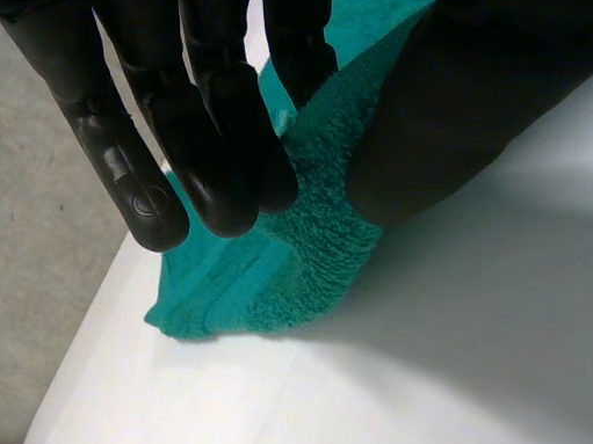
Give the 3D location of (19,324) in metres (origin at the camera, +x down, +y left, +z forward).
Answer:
(0.148, 0.403, 0.636)

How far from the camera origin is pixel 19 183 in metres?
0.619

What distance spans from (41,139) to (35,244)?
0.487 feet

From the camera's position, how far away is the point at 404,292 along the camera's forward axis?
178 millimetres

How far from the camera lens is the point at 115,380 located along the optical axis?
420 mm

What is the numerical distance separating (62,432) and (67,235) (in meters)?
0.284

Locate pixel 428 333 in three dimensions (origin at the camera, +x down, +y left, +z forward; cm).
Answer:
(3.9, -4.6, 16.0)

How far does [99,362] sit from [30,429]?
269 mm

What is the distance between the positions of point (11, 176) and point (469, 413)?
66.5cm

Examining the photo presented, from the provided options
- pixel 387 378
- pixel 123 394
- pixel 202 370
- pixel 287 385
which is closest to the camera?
pixel 387 378

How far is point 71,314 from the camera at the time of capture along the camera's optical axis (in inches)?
26.29

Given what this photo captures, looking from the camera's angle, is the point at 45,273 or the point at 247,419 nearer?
the point at 247,419

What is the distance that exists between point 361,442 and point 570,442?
0.228 feet

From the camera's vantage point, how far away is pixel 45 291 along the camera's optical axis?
2.128 feet

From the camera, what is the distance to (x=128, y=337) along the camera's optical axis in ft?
1.471

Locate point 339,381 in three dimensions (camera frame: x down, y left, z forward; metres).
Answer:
(0.065, -0.017, 0.183)

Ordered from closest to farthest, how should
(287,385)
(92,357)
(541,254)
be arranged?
(541,254)
(287,385)
(92,357)

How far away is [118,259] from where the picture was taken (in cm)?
66.2

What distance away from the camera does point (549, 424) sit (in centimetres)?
11.7

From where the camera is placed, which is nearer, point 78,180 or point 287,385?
point 287,385

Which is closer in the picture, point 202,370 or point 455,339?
point 455,339

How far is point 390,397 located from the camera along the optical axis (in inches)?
6.27

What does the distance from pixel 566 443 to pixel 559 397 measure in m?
0.011
